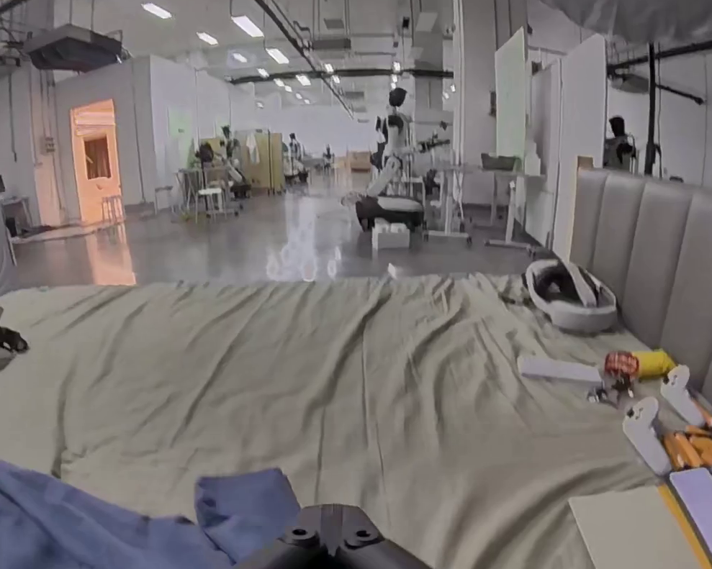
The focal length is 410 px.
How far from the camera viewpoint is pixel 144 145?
648.9 centimetres

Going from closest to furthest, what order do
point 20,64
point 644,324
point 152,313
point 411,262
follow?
point 644,324 < point 152,313 < point 411,262 < point 20,64

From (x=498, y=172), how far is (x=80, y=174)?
7.099 metres

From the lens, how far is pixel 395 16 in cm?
691.8

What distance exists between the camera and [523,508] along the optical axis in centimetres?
37.6

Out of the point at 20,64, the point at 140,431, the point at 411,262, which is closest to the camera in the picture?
the point at 140,431

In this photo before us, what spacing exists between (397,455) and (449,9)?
25.676ft

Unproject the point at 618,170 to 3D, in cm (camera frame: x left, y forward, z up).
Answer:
(-65.6, 88.1, 30.4)

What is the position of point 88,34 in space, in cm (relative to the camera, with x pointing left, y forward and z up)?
(430.4, 511.2, 439.7)

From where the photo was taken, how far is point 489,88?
5.458m

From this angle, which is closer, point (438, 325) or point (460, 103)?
point (438, 325)

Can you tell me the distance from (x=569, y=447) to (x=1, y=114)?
29.444ft

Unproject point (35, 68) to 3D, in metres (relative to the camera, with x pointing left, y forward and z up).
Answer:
(5.738, 5.406, 4.285)

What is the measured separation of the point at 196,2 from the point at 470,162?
18.683 ft

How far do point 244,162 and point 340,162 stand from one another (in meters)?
1.746

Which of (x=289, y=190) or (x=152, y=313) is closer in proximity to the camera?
(x=152, y=313)

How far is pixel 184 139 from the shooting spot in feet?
23.403

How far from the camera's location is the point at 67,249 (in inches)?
180.78

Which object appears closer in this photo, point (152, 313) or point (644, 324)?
point (644, 324)

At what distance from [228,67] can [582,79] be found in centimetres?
661.6

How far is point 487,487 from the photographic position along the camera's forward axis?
16.35 inches

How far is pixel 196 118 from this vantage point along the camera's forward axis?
711.6 centimetres

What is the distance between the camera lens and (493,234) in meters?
4.385
